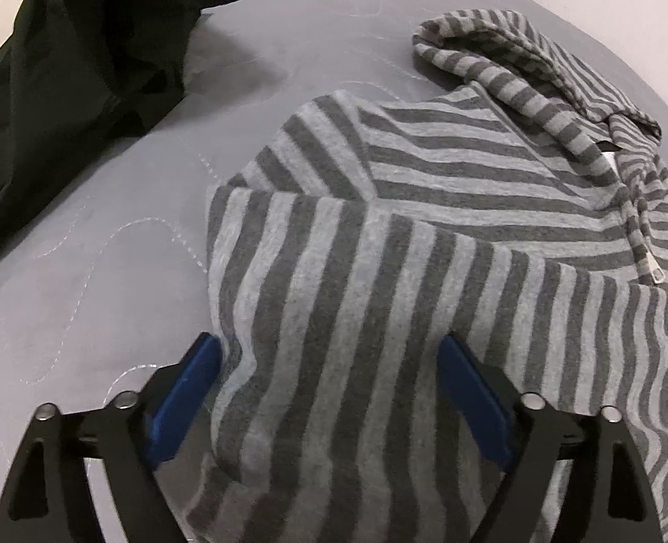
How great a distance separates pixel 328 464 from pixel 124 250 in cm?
13.2

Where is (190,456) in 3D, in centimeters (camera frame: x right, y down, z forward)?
(-5.3, 7.0, 9.5)

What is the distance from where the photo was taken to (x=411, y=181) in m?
0.14

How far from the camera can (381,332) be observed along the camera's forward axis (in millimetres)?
106

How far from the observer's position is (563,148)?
0.507 ft

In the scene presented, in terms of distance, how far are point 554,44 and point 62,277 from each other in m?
0.54

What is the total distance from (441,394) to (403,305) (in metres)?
0.04

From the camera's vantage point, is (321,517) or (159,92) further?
(159,92)

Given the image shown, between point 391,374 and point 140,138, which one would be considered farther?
point 140,138

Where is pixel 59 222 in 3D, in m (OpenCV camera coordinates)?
(-0.171, -0.028, 0.139)

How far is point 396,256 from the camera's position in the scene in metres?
0.11

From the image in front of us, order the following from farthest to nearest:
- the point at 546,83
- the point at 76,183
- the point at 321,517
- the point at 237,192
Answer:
1. the point at 546,83
2. the point at 76,183
3. the point at 237,192
4. the point at 321,517

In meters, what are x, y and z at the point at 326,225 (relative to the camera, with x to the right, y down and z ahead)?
(-0.003, -0.017, 0.115)

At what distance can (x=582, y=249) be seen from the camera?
0.13 metres

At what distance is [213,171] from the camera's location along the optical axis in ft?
0.51

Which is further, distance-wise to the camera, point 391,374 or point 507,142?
point 507,142

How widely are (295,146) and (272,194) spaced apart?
0.03 metres

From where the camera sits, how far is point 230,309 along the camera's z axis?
10.9 centimetres

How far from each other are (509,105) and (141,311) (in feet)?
0.80

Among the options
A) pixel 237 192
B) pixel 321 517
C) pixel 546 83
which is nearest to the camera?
pixel 321 517

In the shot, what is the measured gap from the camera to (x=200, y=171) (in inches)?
6.13

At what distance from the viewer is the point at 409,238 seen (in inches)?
4.52

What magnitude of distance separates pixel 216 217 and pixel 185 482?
0.355 feet
